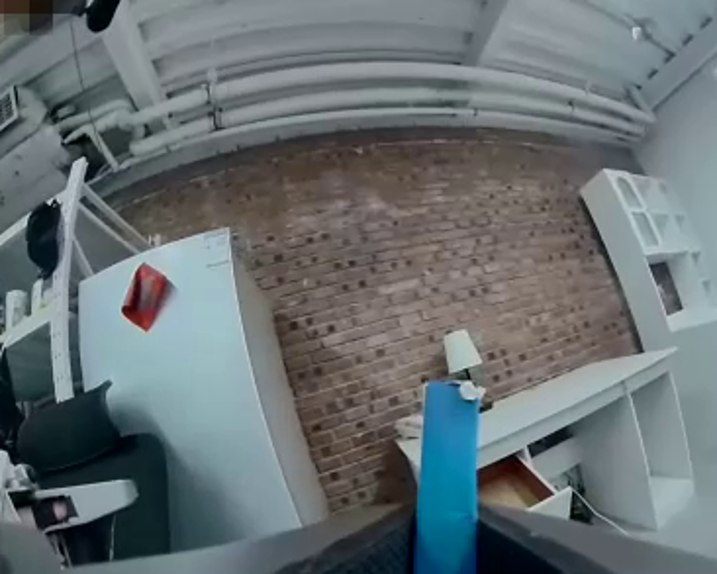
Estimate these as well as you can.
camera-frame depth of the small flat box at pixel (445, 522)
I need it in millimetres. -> 76
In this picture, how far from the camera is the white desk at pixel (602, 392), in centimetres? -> 74.5
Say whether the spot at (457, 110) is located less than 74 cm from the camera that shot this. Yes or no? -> no
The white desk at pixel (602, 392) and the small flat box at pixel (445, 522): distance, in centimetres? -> 107.9
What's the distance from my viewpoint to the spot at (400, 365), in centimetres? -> 133.2
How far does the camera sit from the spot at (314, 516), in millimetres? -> 744
